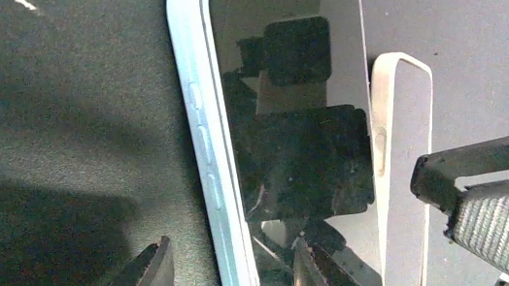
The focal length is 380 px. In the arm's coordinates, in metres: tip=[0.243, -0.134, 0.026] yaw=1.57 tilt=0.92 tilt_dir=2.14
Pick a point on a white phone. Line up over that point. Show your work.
White phone: at (267, 28)
Spot straight below the gripper: (175, 245)
Gap right in the image ~ 0.023 m
Gap up in the image ~ 0.065 m
Image right, in the arm's axes = (cos(yaw), sin(yaw)) = (cos(1.57), sin(1.57)) = (0.001, 1.000)
Image up, in the arm's axes = (-sin(yaw), cos(yaw)) = (-1.000, 0.001)
Move = gap right * image right + gap up * image up = 0.023 * (0.001, 1.000) + 0.065 * (-1.000, 0.001) = (-0.065, 0.023) m
Target = tip + move = (0.243, -0.134) + (-0.065, 0.023) = (0.178, -0.111) m
Distance to move = sqrt((-0.065)**2 + 0.023**2) = 0.069 m
Already lined up (within 0.02 m)? 0.069 >= 0.02, so no
